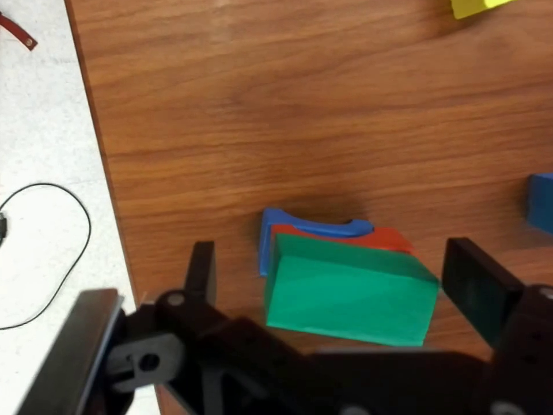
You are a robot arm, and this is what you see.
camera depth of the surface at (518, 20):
0.22 meters
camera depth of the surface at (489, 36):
0.23 meters
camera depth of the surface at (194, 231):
0.25 meters
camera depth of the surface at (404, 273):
0.16 meters
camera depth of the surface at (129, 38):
0.22 meters
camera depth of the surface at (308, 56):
0.23 meters
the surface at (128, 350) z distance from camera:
0.11 meters
